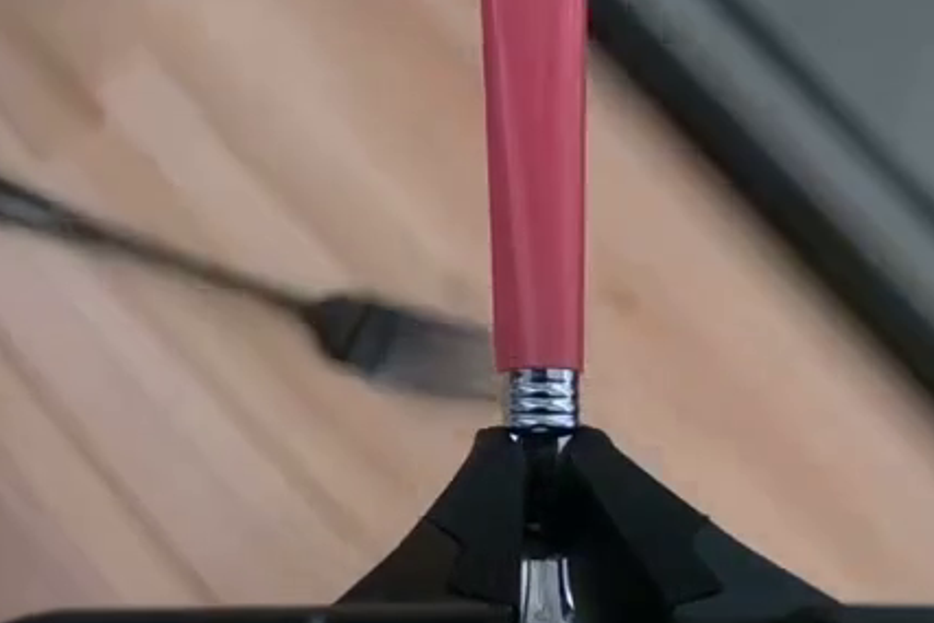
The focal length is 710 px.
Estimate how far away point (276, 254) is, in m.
0.227
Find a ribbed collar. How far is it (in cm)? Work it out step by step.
Position in the image: (539, 396)
Opposite edges: (506, 400), (578, 400)
Size in the image = 578 − 506 = 72 px
True size ≈ 1.0 cm
Depth = focal length × true size / size in the image = 710 × 1.0 / 72 = 9.9 cm
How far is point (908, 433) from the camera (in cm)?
26.1
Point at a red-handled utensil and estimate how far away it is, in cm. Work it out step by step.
Position in the image: (534, 158)
Opposite edges: (491, 186), (585, 186)
Size in the image = 585 − 491 = 94 px
True size ≈ 1.4 cm
Depth = focal length × true size / size in the image = 710 × 1.4 / 94 = 10.6 cm
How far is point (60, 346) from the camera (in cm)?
20.6
